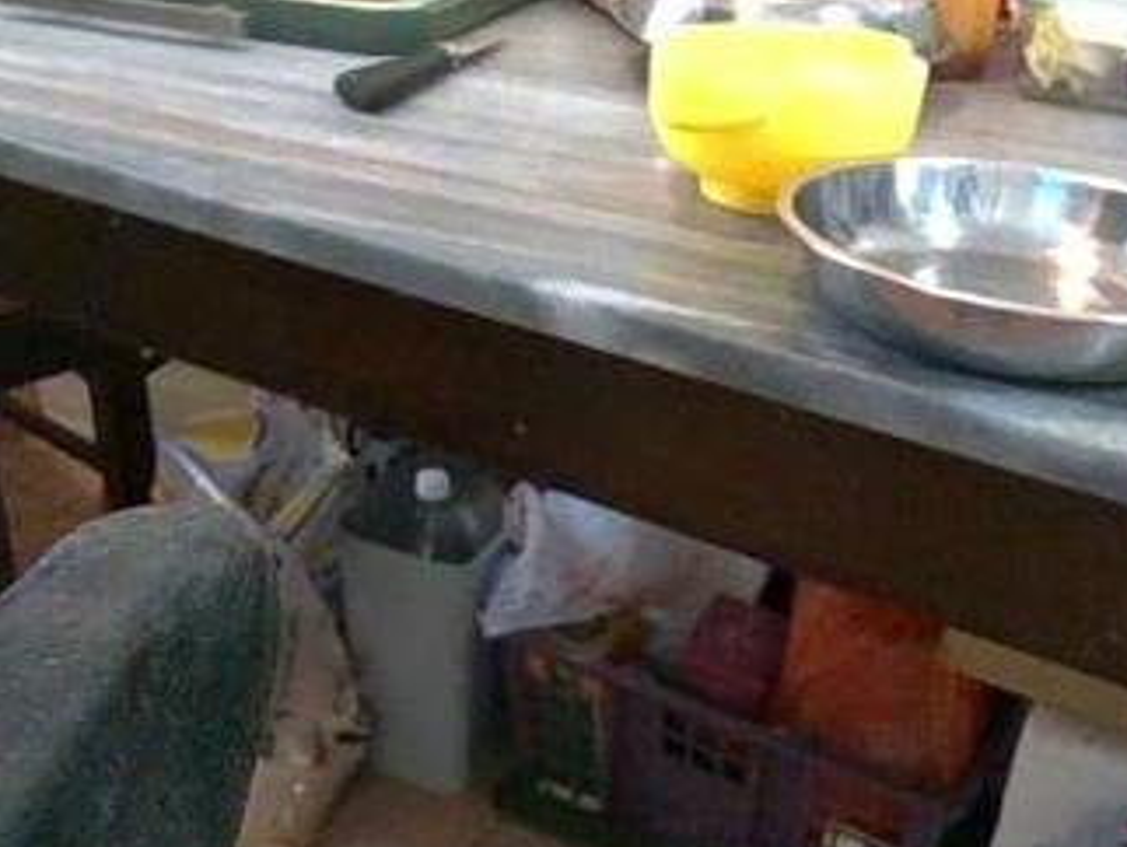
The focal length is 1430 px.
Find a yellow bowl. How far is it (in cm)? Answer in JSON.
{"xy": [757, 99], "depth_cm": 50.0}
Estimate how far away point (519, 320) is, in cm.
48.3
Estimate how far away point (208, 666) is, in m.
0.084
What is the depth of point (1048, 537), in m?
0.437
